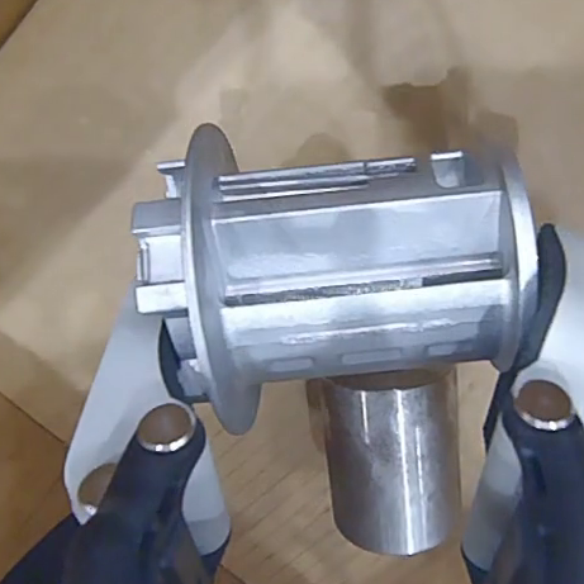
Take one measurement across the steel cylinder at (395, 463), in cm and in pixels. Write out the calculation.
True span ≈ 3.3 cm
Edges: (328, 471), (457, 457)
Apparent span = sqrt((457 - 328)^2 + (471 - 457)^2) = 130 px
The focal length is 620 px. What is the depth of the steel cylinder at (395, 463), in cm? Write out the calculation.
Distance = focal length * true span / apparent span = 620 * 3.3 / 130 = 15.7 cm
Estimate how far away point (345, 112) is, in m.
0.171
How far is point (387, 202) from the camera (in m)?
0.102
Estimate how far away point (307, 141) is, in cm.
17.3
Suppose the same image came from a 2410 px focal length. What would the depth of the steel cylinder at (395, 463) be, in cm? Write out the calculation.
Distance = focal length * true span / apparent span = 2410 * 3.3 / 130 = 61.2 cm
